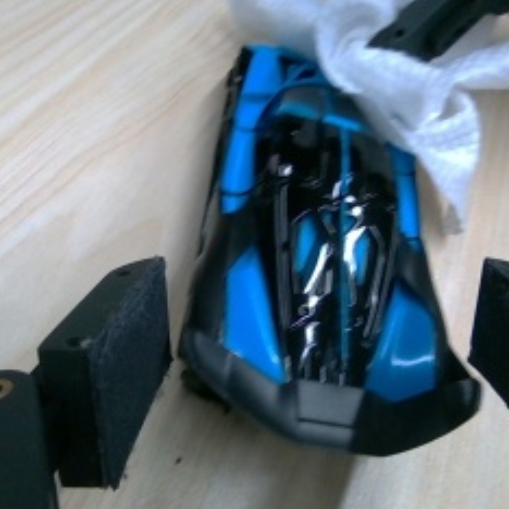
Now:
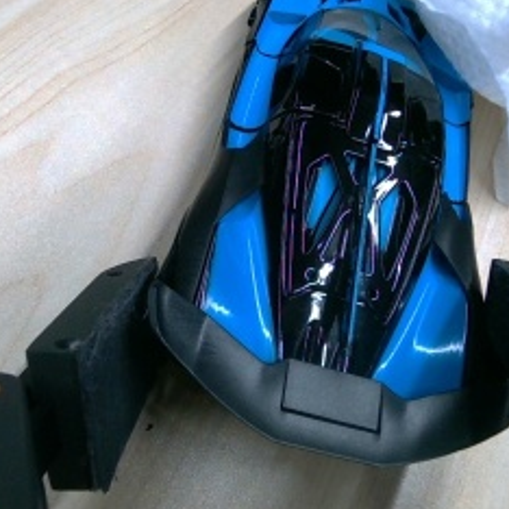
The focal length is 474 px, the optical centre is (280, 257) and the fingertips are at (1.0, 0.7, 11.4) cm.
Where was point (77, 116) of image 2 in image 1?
[95, 192]
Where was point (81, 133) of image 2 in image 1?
[100, 207]
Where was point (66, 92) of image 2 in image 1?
[84, 171]
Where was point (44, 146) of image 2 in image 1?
[69, 220]
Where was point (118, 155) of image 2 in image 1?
[132, 225]
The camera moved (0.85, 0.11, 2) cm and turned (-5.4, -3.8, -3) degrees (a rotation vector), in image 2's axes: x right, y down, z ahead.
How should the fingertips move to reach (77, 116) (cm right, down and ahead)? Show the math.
Match in image 1: (95, 192)
Lens distortion: small
Corrected for the turn = (95, 192) rotated by (5.4, 3.8, 3) degrees = (132, 139)
Disparity in x = 132 − 77 = 55 px
Pixels from centre = 132 − 280 = -148 px
Depth = (focal length × move right − pixels from centre × move ahead) ÷ disparity = (474 × 0.85 − (-148) × 2) ÷ 55 = (402.9 − (-296)) ÷ 55 = 698.9 ÷ 55 = 12.7 cm
Right of the camera = (x − centre x) × depth ÷ focal length = (77 − 280) × 12.7 ÷ 474 = -5.4 cm
Down from the camera = (y − centre y) × depth ÷ focal length = (116 − 257) × 12.7 ÷ 474 = -3.8 cm
Offset = (right, down, depth) − fingertips = (-5.4, -3.8, 12.7) − (1.0, 0.7, 11.4) = (-6.4, -4.5, 1.3) cm
Is that point where the fingertips would close? no
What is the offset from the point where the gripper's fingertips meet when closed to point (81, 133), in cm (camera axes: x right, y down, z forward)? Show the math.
Match in image 1: (100, 207)
Lens distortion: small
Corrected for the turn = (100, 207) rotated by (5.4, 3.8, 3) degrees = (137, 154)
Disparity in x = 137 − 81 = 56 px
Pixels from centre = 137 − 280 = -143 px
Depth = (focal length × move right − pixels from centre × move ahead) ÷ disparity = (474 × 0.85 − (-143) × 2) ÷ 56 = (402.9 − (-286)) ÷ 56 = 688.9 ÷ 56 = 12.3 cm
Right of the camera = (x − centre x) × depth ÷ focal length = (81 − 280) × 12.3 ÷ 474 = -5.2 cm
Down from the camera = (y − centre y) × depth ÷ focal length = (133 − 257) × 12.3 ÷ 474 = -3.2 cm
Offset = (right, down, depth) − fingertips = (-5.2, -3.2, 12.3) − (1.0, 0.7, 11.4) = (-6.2, -3.9, 0.9) cm
Is that point where the fingertips would close? no
